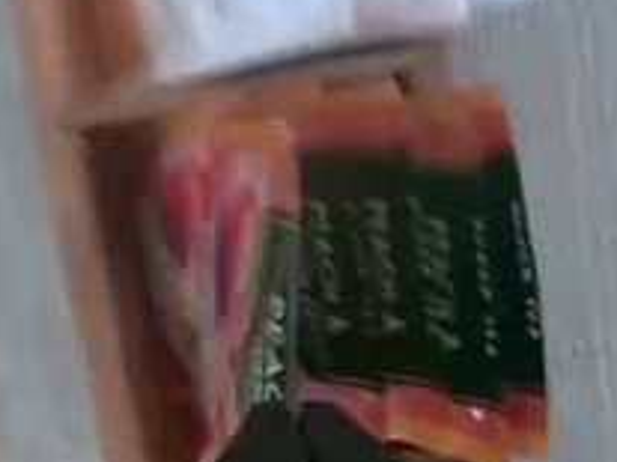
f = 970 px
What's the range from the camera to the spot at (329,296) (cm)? It's roughly 16.7 cm from the lens.
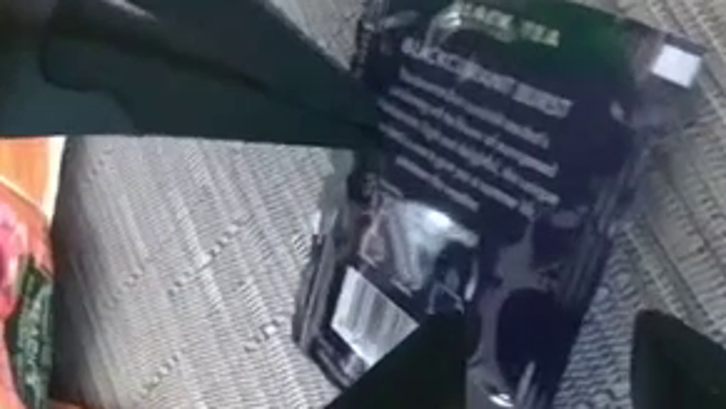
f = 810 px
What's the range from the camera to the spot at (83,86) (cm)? It's roughly 12.0 cm from the lens.
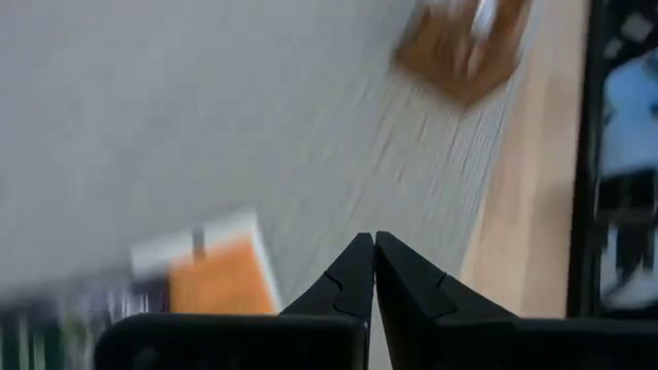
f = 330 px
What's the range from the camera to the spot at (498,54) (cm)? It's roughly 26.5 cm from the lens.
